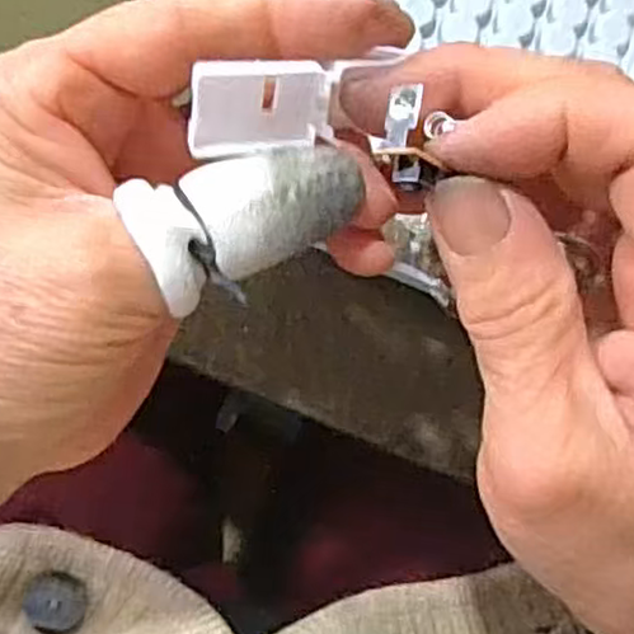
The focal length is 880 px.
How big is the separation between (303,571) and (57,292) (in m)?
0.329

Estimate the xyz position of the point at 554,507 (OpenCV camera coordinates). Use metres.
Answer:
(0.043, 0.035, 0.166)

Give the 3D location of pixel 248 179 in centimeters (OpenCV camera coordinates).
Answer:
(-1.4, -2.8, 17.8)

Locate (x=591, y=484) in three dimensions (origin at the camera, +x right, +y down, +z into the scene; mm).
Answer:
(48, 30, 162)

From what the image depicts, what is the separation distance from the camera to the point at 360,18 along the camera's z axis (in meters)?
0.177

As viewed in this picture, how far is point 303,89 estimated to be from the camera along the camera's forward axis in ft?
0.596

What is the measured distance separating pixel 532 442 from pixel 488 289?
29mm

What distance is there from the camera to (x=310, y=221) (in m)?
0.181

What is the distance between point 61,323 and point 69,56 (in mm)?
54

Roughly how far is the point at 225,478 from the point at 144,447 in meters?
0.046

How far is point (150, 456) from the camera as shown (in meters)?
0.448

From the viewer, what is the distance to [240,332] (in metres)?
0.297

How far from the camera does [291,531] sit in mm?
466

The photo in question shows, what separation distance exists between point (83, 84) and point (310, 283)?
13.9 cm

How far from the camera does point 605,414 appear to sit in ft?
0.543

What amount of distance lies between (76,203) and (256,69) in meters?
0.045

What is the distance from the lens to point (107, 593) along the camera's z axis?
315 millimetres

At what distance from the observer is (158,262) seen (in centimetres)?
16.9
